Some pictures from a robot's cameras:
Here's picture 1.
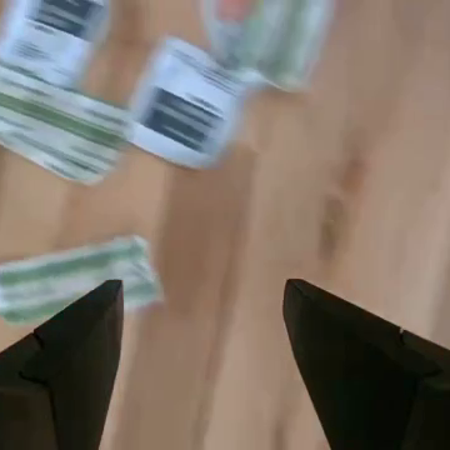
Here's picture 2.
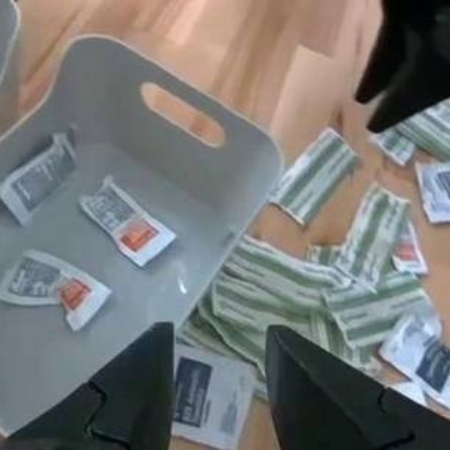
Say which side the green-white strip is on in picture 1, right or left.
left
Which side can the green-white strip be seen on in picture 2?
right
